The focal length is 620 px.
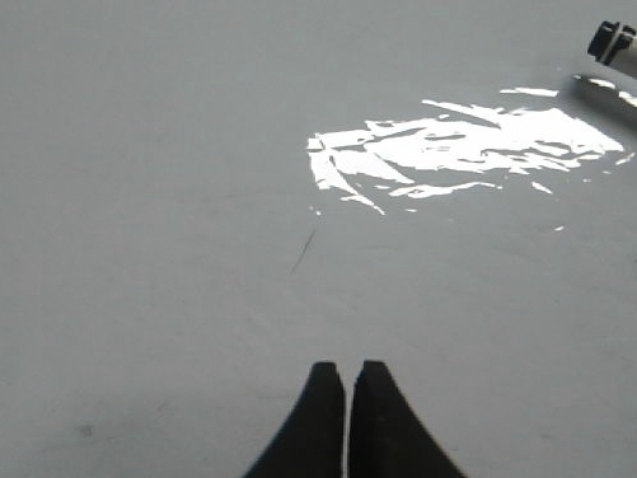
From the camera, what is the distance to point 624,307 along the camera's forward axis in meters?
0.205

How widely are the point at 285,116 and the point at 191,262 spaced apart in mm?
66

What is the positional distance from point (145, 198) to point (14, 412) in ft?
0.254

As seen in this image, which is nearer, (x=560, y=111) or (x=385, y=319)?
(x=385, y=319)

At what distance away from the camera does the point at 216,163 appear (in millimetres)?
227

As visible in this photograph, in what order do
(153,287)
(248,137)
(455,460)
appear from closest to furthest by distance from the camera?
(455,460), (153,287), (248,137)

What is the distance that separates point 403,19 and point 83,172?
0.449 feet

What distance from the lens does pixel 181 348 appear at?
201mm

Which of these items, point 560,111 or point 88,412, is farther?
point 560,111

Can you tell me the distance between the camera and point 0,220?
0.717 feet

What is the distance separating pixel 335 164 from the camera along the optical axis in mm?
227

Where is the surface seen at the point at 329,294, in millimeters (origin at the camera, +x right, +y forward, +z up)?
(4, 208, -18)

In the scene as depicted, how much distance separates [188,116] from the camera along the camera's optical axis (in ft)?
0.770

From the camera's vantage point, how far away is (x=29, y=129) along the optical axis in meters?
0.232

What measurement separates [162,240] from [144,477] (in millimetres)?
74

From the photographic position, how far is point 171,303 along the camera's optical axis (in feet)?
0.680

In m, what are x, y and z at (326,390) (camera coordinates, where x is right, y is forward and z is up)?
(0.001, 0.100, -0.024)

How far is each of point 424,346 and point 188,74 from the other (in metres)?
0.135

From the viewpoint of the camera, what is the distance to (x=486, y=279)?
0.210 meters

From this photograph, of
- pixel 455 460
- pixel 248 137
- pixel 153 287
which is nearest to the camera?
pixel 455 460

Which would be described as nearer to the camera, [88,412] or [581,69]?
[88,412]

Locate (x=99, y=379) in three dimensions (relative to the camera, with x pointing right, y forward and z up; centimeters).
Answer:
(-6.7, 19.8, -4.3)
